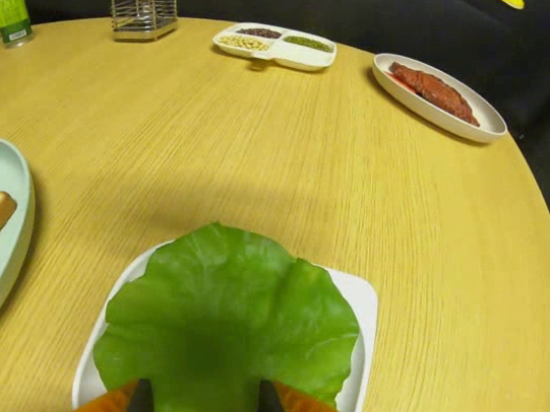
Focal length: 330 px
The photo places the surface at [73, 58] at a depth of 14.6 inches.
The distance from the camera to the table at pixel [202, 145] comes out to 10.3 inches.
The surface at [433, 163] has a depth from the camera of 12.0 inches.
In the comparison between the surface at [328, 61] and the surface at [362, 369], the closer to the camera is the surface at [362, 369].
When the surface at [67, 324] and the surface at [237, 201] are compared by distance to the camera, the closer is the surface at [67, 324].
